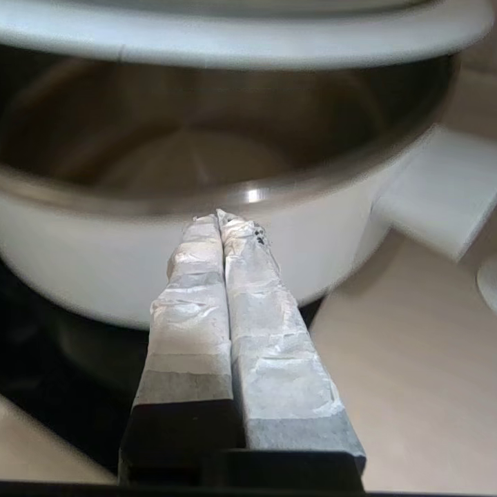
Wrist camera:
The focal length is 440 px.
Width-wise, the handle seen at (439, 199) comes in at 1.7 in.
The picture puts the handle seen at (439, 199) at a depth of 8.3 in.
